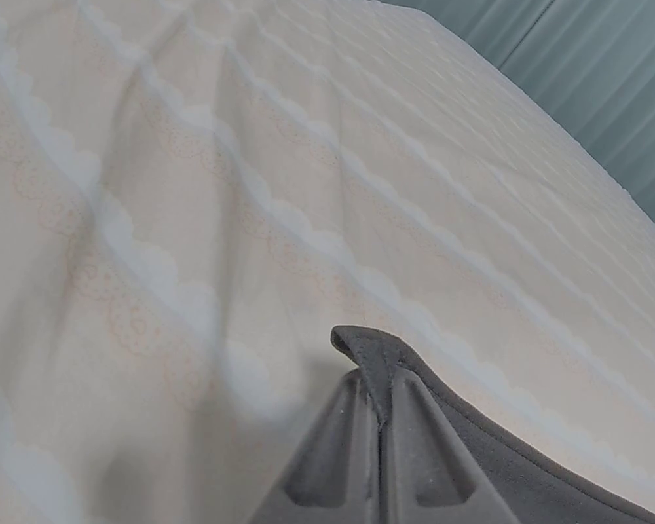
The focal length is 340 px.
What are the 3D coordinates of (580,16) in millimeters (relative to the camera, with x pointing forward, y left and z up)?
(774, -868, 837)

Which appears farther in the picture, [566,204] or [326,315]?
[566,204]

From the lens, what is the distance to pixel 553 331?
0.220 m

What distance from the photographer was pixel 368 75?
0.328 m

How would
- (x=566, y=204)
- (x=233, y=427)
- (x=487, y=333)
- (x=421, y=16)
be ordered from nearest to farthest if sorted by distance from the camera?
(x=233, y=427), (x=487, y=333), (x=566, y=204), (x=421, y=16)

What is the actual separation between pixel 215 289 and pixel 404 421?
3.43 inches

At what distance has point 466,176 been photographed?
0.959ft

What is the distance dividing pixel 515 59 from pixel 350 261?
1.285 meters

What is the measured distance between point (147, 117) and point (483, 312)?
225 millimetres

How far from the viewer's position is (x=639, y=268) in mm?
411

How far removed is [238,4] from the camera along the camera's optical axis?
0.293 metres

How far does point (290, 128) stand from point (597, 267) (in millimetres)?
372

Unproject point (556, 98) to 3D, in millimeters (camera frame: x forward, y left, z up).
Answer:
(986, -847, 591)

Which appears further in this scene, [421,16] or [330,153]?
[421,16]

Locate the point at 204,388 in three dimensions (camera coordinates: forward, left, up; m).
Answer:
(0.113, 0.042, -0.043)

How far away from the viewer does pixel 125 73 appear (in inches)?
6.76

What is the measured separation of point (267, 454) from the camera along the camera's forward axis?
0.367ft

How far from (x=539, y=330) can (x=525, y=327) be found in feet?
0.054

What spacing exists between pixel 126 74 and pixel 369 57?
294mm

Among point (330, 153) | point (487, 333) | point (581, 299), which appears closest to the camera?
point (487, 333)

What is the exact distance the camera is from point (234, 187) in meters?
0.164

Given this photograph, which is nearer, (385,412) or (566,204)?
(385,412)

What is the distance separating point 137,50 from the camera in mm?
187
